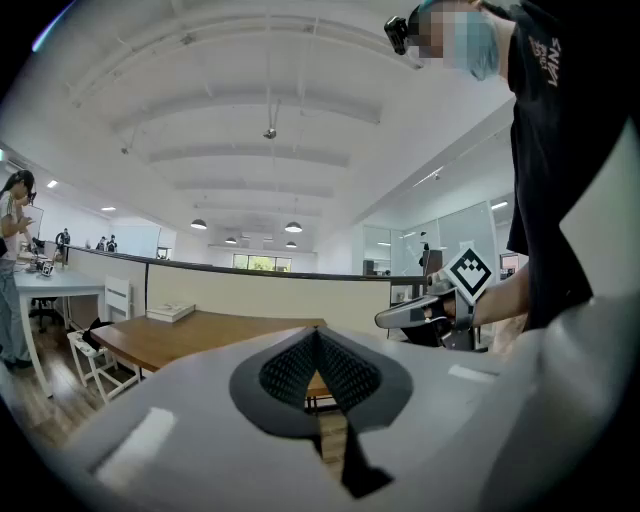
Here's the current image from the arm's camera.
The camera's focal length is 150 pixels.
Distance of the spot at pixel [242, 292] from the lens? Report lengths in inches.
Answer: I'd say 33.6 in.
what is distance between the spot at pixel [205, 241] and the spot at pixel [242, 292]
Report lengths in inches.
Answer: About 230.6 in, straight-line.
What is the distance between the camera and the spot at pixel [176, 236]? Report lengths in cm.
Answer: The camera is 404.6 cm from the spot at pixel [176, 236].
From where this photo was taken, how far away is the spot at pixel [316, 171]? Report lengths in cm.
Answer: That's 364.9 cm.
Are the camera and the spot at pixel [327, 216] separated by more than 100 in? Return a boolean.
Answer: true
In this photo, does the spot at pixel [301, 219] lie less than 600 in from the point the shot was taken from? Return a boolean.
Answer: true
